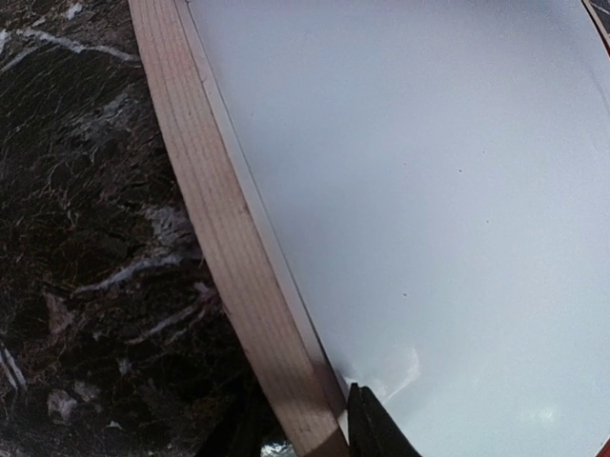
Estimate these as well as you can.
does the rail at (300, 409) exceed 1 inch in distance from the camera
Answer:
Yes
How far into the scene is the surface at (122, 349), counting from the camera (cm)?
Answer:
Roughly 9.4 centimeters.
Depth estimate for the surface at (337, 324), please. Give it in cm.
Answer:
Roughly 10.3 centimeters.
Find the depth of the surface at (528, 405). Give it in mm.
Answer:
116 millimeters or so.
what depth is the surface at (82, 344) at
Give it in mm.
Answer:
The surface at (82, 344) sits about 91 millimeters away.
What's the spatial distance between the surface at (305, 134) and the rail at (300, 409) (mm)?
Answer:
Close to 87 millimeters.
